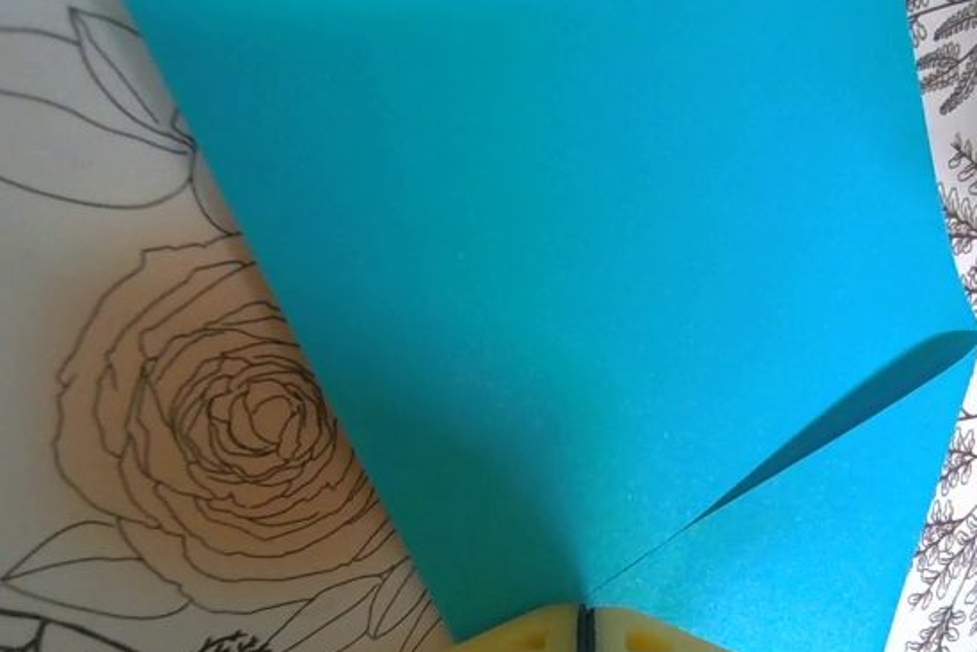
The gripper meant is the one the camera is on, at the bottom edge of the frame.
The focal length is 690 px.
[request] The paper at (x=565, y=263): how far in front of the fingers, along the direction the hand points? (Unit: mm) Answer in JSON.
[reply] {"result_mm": 13}
